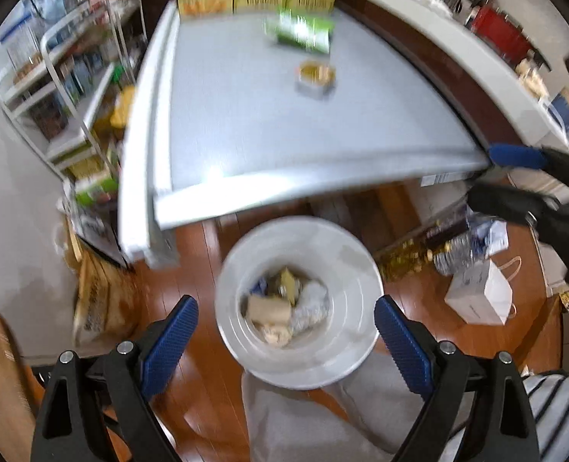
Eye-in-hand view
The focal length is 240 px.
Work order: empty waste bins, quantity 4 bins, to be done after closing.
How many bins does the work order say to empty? The work order says to empty 4 bins.
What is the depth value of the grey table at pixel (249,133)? 17.3 cm.
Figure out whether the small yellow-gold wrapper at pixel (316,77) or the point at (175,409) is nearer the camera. The small yellow-gold wrapper at pixel (316,77).
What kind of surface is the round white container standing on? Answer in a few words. A reddish-brown floor.
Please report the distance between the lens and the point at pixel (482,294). 67.2 cm.
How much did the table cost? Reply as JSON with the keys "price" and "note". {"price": null, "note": "The price can't be told from the photo."}
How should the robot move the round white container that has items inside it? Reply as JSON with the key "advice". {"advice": "Grip it firmly by the rim and keep it upright so that nothing inside spills out."}
